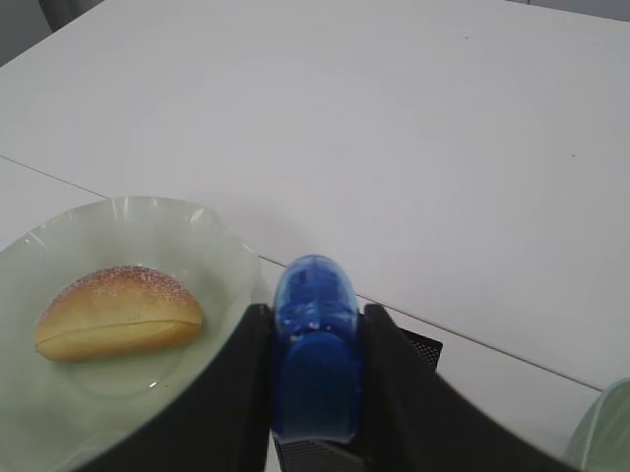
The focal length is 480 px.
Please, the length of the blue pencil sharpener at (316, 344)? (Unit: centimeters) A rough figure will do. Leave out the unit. 4
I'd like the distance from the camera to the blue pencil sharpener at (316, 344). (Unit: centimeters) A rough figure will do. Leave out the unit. 9
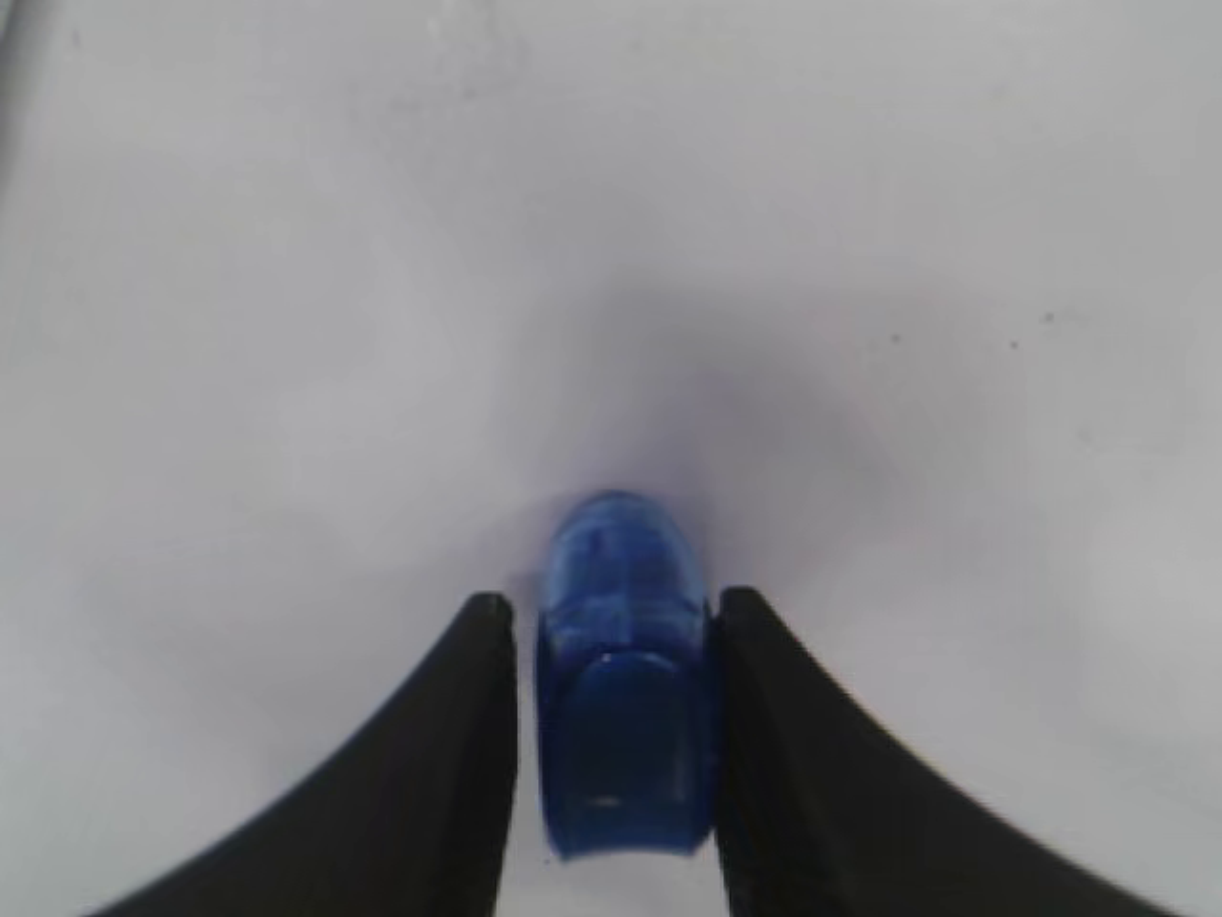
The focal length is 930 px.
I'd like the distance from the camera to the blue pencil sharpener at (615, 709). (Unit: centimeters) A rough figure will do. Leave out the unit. 10
